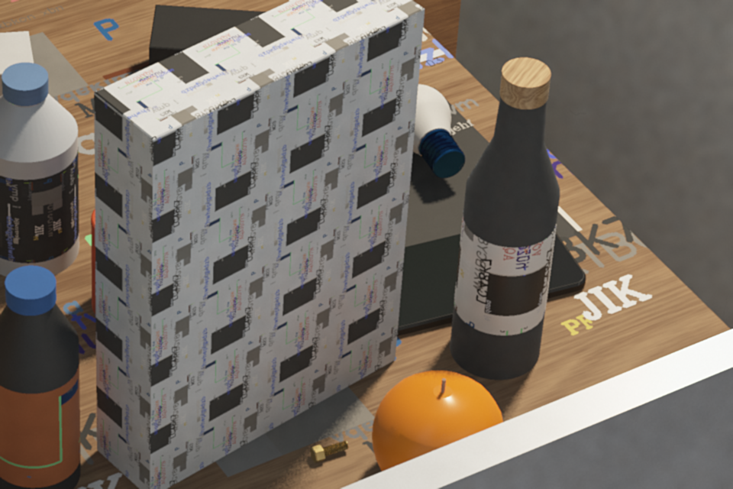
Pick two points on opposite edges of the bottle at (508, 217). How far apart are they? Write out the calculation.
Real span ~ 5.9 cm
Edge pixels: (462, 213), (556, 223)
Span in the image = sqrt((556 - 462)**2 + (223 - 213)**2) = 95 px
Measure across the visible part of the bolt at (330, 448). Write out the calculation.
Real span ~ 2.6 cm
Edge pixels: (310, 456), (347, 443)
Span in the image = sqrt((347 - 310)**2 + (456 - 443)**2) = 39 px
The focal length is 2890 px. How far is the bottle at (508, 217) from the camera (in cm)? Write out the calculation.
Distance from the camera = focal length * real span / span in the image = 2890 * 5.9 / 95 = 179.5 cm
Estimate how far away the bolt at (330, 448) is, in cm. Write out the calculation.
Distance from the camera = focal length * real span / span in the image = 2890 * 2.6 / 39 = 192.7 cm
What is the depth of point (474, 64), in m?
2.57
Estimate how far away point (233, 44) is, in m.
1.68
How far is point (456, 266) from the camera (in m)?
1.97
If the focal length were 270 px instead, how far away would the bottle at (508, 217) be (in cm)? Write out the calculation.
Distance from the camera = focal length * real span / span in the image = 270 * 5.9 / 95 = 16.8 cm
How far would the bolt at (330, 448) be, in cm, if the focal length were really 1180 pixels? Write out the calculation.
Distance from the camera = focal length * real span / span in the image = 1180 * 2.6 / 39 = 78.7 cm
